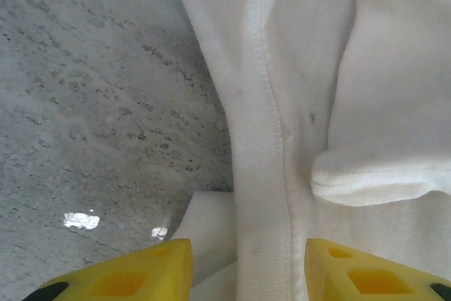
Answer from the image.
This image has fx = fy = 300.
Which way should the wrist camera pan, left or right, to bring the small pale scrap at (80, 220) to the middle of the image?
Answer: left
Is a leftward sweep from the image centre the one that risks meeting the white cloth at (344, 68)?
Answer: no
